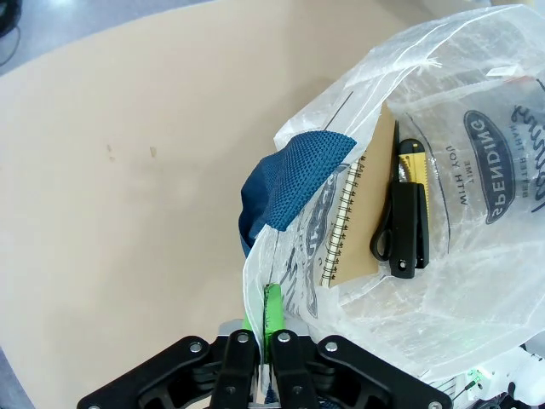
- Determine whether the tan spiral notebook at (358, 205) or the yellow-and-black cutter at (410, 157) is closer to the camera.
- the tan spiral notebook
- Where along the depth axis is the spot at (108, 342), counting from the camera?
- around 36.6 centimetres
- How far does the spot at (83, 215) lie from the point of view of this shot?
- around 35.0 centimetres
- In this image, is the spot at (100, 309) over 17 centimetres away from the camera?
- yes
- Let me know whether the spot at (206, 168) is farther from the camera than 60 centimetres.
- no
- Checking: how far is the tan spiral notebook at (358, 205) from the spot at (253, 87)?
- around 24.1 centimetres
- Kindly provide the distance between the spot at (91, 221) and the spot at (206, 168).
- around 17.0 centimetres
